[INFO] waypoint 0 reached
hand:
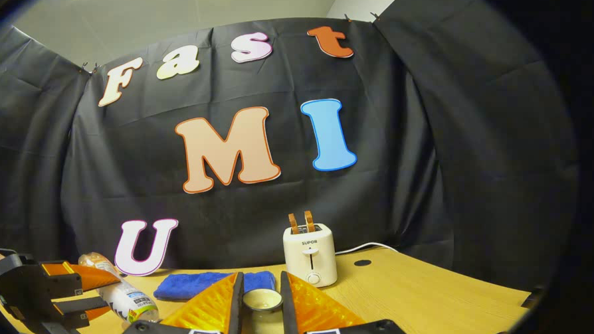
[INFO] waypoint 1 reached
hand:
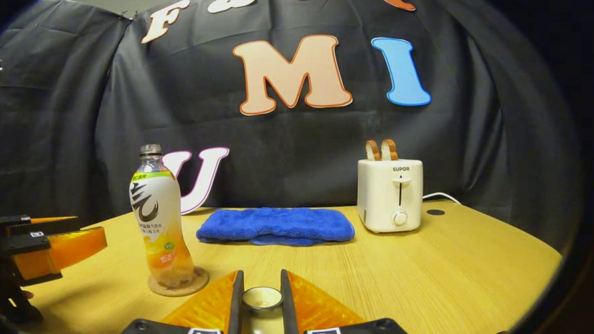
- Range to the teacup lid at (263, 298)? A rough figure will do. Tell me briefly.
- Maybe 0.11m.
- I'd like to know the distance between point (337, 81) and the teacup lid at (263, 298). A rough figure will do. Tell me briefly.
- Somewhere around 0.68m.
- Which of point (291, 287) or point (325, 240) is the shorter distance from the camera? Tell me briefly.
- Point (291, 287) is closest.
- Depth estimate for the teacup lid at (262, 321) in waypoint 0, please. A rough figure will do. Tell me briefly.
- 0.09m, roughly.
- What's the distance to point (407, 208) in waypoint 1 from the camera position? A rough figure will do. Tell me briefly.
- The depth is 0.38m.
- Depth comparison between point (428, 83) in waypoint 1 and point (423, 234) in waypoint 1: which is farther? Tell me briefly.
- My answer is point (428, 83) in waypoint 1.
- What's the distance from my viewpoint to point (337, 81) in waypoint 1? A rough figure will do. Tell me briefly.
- Looks like 0.63m.
